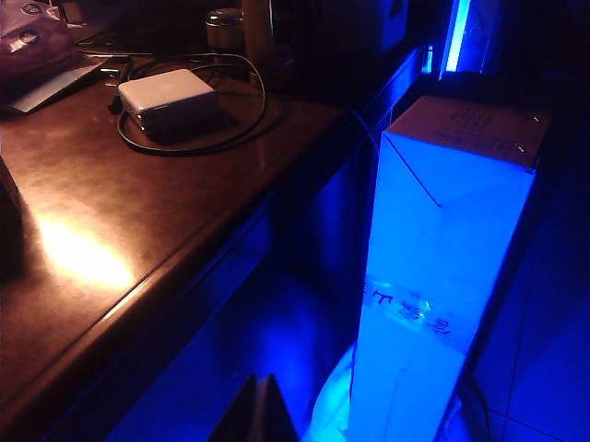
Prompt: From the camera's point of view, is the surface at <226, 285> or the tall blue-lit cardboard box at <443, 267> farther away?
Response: The tall blue-lit cardboard box at <443, 267>

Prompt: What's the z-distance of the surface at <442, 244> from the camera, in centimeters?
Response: 36.4 cm

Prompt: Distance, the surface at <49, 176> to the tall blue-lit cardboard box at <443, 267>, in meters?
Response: 0.351 m

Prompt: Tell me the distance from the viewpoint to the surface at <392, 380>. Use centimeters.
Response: 50.8 cm

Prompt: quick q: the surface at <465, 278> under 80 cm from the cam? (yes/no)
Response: Yes

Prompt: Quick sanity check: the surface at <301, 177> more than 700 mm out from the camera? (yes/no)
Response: No

